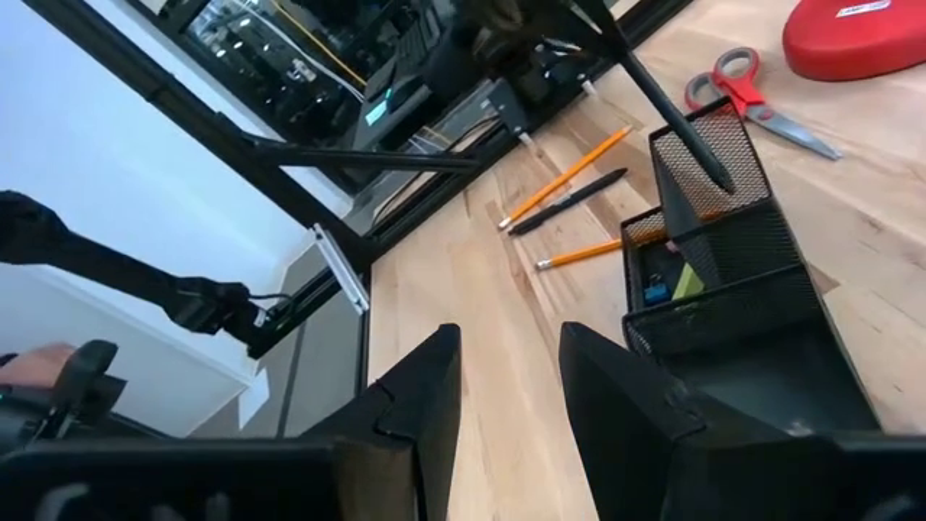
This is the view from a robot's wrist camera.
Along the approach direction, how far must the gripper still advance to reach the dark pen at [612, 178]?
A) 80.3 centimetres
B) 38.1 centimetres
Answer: B
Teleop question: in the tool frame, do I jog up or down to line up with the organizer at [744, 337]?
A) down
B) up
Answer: A
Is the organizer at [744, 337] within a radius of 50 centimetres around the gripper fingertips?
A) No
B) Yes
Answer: B
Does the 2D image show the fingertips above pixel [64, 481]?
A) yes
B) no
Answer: A
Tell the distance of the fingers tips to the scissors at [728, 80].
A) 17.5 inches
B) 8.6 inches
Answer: A
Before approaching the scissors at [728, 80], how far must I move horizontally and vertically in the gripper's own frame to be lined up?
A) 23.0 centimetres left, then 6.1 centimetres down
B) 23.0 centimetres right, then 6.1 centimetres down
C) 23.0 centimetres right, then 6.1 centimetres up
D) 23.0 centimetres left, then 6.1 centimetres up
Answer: C
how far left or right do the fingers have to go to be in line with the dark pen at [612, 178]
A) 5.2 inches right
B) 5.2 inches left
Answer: A
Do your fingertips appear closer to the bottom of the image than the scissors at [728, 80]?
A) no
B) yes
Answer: B
